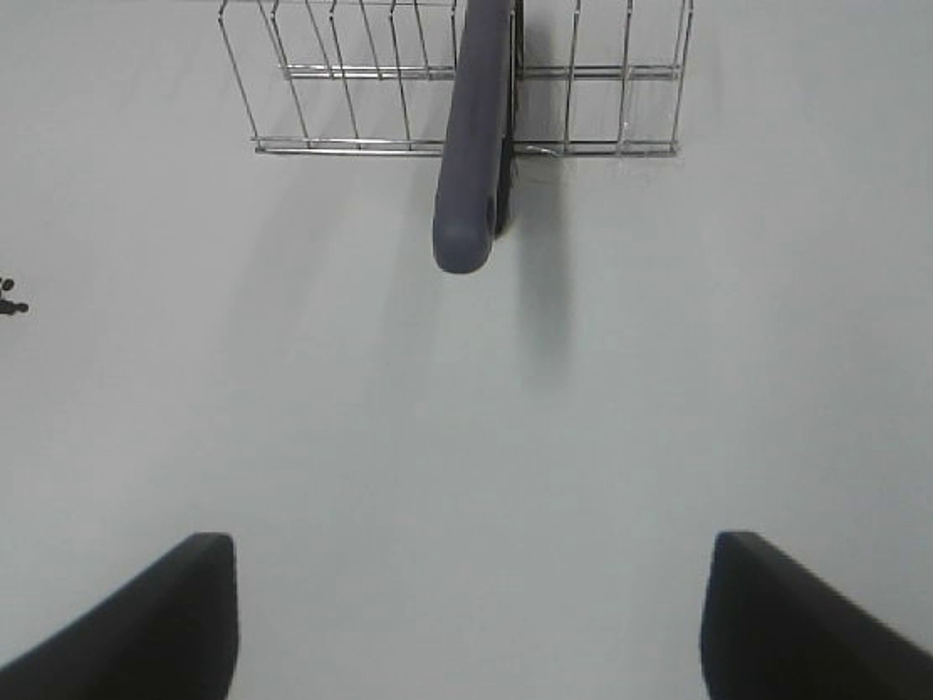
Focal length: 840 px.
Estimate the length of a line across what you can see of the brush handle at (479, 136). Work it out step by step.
Real size ≈ 2.8 cm
Edge pixels: (446, 133), (501, 138)
Size in the image = √((501 - 446)² + (138 - 133)²) = 55 px
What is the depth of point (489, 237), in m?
0.38
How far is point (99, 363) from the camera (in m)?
0.51
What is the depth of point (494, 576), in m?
0.43
